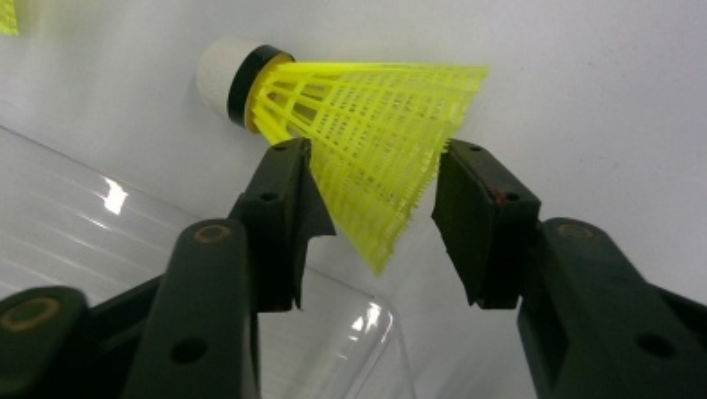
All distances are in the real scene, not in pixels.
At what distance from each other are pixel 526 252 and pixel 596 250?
0.041 ft

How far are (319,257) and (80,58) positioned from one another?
106 mm

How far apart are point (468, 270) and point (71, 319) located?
74mm

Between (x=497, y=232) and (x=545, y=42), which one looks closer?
(x=497, y=232)

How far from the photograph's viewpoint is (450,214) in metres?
0.10

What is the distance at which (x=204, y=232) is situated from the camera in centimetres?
7.6

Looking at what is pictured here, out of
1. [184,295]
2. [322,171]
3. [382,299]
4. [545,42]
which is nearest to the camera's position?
[184,295]

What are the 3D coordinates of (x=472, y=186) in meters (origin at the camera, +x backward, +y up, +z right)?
(-0.086, 0.003, 0.026)

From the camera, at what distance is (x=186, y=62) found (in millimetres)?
128

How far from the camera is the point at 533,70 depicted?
0.13 m

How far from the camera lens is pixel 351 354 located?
6.33 inches

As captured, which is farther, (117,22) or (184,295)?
(117,22)

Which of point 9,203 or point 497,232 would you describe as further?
point 9,203

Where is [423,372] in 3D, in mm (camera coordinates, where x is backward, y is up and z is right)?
(-164, -73, 29)

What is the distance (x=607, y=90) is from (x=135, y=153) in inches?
6.52

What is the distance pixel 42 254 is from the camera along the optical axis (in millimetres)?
146

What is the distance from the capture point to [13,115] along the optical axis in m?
0.13

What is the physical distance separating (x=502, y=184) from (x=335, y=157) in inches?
1.76

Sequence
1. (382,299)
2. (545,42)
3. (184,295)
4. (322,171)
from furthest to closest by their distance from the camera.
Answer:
1. (382,299)
2. (545,42)
3. (322,171)
4. (184,295)

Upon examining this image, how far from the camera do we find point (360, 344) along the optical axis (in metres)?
0.16

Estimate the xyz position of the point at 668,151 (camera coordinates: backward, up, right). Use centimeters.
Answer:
(-13.9, 1.7, 11.4)

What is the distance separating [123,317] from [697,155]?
0.18 metres

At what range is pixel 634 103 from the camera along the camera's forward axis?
13.4 centimetres
